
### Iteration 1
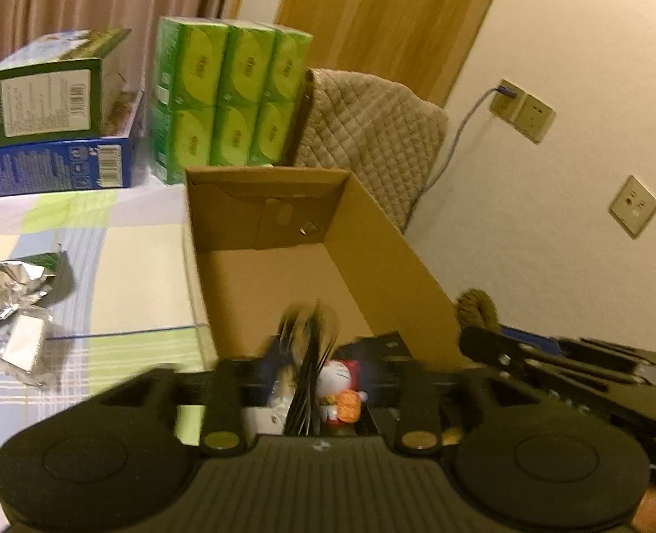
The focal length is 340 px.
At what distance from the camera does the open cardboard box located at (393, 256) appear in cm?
36.8
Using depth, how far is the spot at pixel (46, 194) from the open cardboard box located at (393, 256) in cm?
53.1
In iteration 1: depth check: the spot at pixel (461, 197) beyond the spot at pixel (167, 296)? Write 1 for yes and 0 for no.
1
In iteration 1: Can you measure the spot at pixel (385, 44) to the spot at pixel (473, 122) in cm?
29.3

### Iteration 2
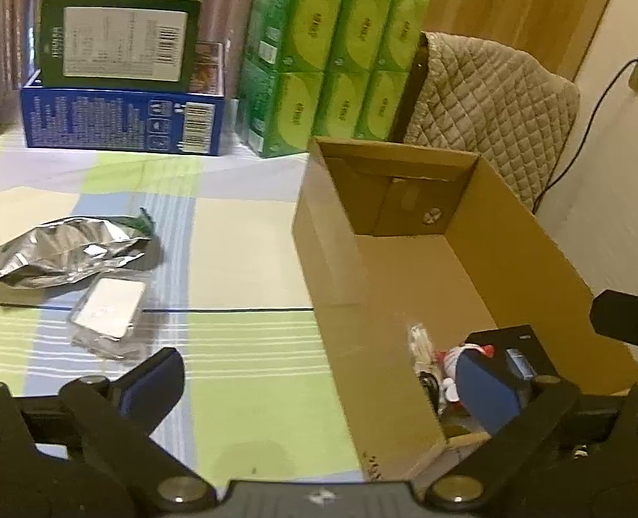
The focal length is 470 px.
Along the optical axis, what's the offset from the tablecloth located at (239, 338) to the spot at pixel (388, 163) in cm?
7.6
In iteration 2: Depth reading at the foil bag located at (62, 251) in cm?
40.5

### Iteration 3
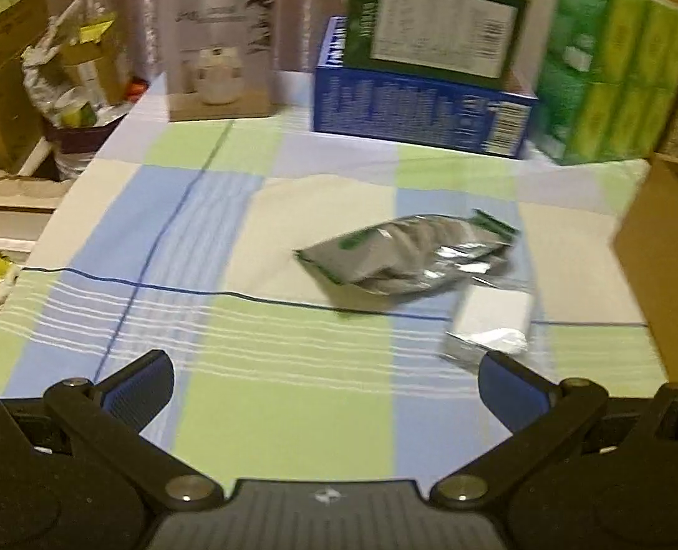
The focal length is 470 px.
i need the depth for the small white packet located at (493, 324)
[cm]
34.1
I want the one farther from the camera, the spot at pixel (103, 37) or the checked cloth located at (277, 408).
spot at pixel (103, 37)
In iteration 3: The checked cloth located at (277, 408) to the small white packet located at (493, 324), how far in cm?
17.1
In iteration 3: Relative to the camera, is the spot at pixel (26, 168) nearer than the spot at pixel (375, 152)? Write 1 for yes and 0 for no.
0
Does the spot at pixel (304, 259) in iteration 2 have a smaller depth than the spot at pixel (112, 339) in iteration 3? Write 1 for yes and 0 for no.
0
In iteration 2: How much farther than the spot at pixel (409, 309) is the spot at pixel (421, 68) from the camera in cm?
23.5
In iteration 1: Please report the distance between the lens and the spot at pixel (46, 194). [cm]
39.0
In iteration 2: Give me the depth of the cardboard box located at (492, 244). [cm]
51.5
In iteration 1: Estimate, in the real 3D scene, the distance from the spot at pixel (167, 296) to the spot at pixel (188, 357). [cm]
8.4
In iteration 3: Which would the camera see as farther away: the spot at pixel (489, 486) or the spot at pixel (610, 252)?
spot at pixel (610, 252)
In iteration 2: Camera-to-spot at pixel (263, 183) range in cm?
60.9
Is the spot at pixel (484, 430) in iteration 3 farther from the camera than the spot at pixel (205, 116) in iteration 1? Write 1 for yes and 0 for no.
0
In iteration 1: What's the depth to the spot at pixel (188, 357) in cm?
32.2
